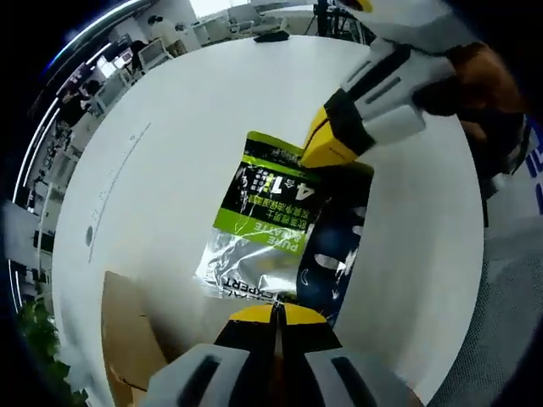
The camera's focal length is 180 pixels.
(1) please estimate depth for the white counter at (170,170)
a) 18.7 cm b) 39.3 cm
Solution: a
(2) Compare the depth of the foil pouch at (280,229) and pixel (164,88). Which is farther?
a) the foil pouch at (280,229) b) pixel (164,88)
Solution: b
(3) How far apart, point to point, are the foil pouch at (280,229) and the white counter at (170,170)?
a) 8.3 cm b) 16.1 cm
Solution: b
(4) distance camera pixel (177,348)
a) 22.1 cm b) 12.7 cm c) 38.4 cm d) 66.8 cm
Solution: b
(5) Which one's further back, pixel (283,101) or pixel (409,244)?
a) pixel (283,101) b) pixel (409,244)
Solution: a
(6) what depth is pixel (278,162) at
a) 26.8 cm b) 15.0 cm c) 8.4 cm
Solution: b
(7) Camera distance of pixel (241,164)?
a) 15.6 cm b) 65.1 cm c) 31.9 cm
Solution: a
